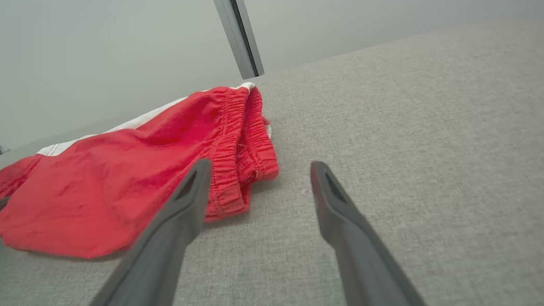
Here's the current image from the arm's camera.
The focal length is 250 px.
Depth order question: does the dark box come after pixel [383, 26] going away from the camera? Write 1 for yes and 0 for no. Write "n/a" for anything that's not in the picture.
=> n/a
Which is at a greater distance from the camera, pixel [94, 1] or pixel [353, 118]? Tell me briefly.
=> I'd go with pixel [94, 1].
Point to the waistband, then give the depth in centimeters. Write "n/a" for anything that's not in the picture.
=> [238, 140], 19.2 centimeters
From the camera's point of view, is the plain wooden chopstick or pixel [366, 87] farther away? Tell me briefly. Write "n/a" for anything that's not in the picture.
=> n/a
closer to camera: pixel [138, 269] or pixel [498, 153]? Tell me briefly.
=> Pixel [138, 269] is in front.
